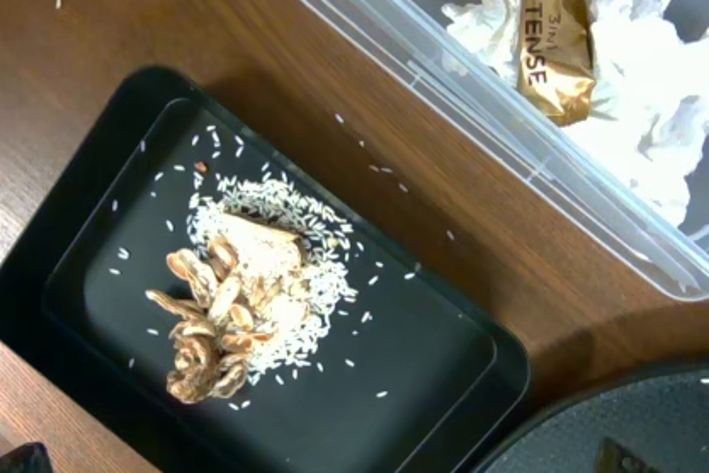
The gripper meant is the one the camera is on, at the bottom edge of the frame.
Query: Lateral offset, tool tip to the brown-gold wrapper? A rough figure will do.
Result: My estimate is 11 centimeters to the right.
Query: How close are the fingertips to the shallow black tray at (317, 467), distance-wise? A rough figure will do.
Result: Approximately 27 centimeters.
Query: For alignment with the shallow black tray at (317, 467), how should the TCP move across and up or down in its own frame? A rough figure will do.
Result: The gripper should go 1 centimeter to the left and 19 centimeters down.
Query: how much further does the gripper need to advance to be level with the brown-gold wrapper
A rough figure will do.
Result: Roughly 23 centimeters ahead of the tips.
